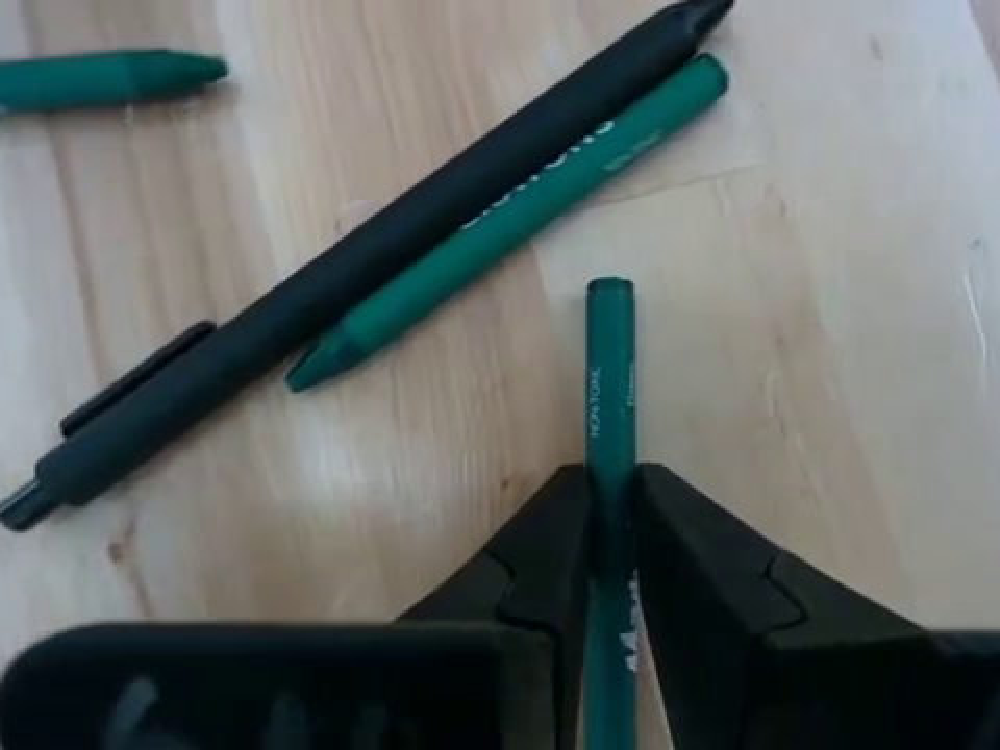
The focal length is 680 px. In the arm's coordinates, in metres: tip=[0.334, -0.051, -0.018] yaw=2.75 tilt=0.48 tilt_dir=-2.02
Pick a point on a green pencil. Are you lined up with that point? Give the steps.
Green pencil: at (607, 394)
Going straight down, the gripper lands at: (617, 499)
Gap right in the picture ≈ -0.002 m
Gap up in the picture ≈ 0.015 m
Picture right, in the arm's axes = (cos(yaw), sin(yaw)) = (cos(2.75), sin(2.75)) = (-0.924, 0.382)
Picture up, in the arm's axes = (-sin(yaw), cos(yaw)) = (-0.382, -0.924)
Move = gap right × picture right + gap up × picture up = -0.002 × (-0.924, 0.382) + 0.015 × (-0.382, -0.924) = (-0.004, -0.015) m
Goal = tip + move = (0.334, -0.051) + (-0.004, -0.015) = (0.330, -0.066) m
Length of the move = √((-0.004)² + (-0.015)²) = 0.016 m
Lined up (within 0.02 m)? 0.016 < 0.02, so yes
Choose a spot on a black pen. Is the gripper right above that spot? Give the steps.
Black pen: at (361, 261)
Going straight down, the gripper lands at: (617, 499)
Gap right in the picture ≈ -0.038 m
Gap up in the picture ≈ 0.034 m
Picture right, in the arm's axes = (cos(yaw), sin(yaw)) = (cos(2.75), sin(2.75)) = (-0.924, 0.382)
Picture up, in the arm's axes = (-sin(yaw), cos(yaw)) = (-0.382, -0.924)
Move = gap right × picture right + gap up × picture up = -0.038 × (-0.924, 0.382) + 0.034 × (-0.382, -0.924) = (0.022, -0.046) m
Goal = tip + move = (0.334, -0.051) + (0.022, -0.046) = (0.356, -0.097) m
Length of the move = √(0.022² + (-0.046)²) = 0.051 m
Lined up (within 0.02 m)? 0.051 ≥ 0.02, so no
